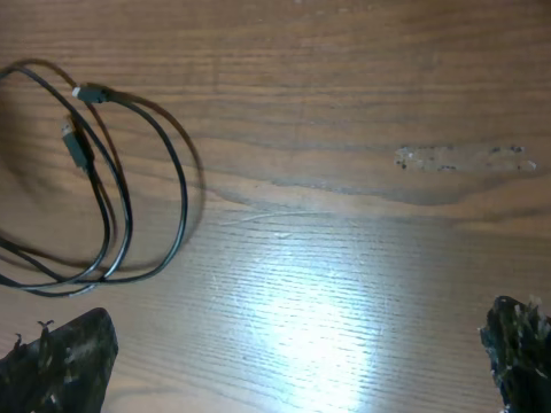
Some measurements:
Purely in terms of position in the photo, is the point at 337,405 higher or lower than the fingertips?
The point at 337,405 is lower in the photo.
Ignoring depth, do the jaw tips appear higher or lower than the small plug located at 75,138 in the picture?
In the picture, the jaw tips appear lower than the small plug located at 75,138.
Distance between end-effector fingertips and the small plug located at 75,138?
28.6 centimeters, roughly.
